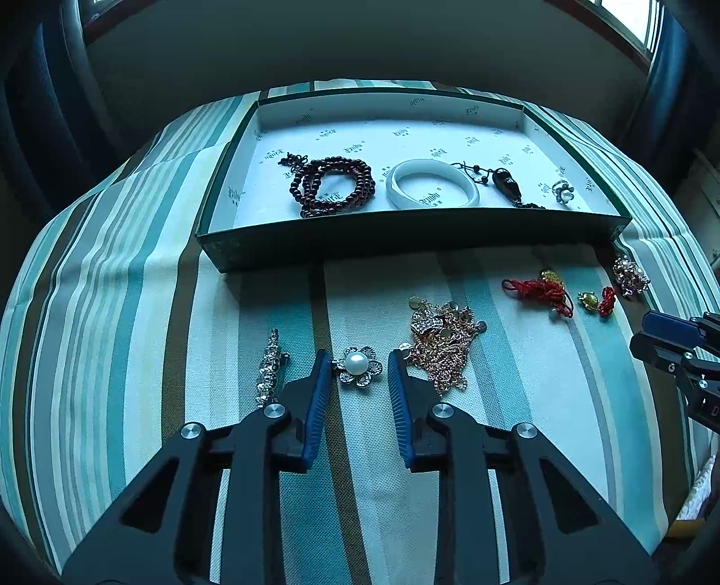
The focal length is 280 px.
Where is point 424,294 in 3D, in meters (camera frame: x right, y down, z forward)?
(0.035, 0.001, 0.147)

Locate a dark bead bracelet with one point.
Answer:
(333, 184)

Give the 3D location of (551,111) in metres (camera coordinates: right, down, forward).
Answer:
(0.441, -0.414, 0.419)

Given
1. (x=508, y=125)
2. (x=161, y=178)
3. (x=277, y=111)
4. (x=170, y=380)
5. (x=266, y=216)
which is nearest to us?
(x=170, y=380)

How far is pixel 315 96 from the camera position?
0.778ft

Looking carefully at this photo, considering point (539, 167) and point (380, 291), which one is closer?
point (380, 291)

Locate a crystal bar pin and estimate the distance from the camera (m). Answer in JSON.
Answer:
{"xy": [269, 367], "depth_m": 0.119}

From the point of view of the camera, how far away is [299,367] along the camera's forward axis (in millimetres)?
126

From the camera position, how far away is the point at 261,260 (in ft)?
0.48

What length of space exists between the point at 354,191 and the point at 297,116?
16.0 centimetres

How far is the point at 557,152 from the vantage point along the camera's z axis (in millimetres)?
223

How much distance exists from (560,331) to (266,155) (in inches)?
10.56

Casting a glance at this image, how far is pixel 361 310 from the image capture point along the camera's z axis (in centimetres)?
14.2

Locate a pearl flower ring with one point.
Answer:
(562, 191)

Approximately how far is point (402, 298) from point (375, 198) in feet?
0.26

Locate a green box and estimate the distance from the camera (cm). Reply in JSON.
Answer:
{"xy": [405, 234], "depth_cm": 14.6}

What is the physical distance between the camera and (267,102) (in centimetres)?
23.3

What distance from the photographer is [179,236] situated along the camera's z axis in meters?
0.17

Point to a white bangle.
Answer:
(431,189)

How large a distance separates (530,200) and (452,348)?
0.525 feet

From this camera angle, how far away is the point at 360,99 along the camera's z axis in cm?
24.6

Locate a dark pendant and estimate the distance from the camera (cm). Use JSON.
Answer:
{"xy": [503, 182], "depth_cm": 18.7}

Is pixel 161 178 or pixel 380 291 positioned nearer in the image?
pixel 380 291
